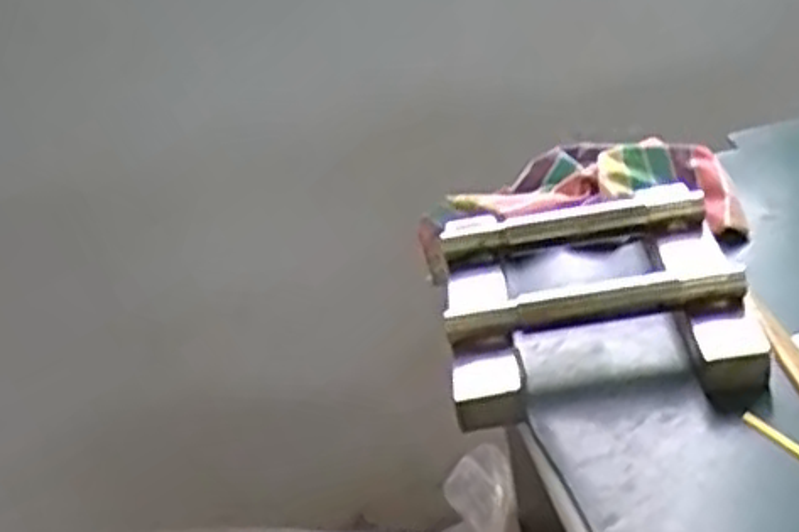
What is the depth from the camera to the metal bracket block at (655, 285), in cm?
61.6
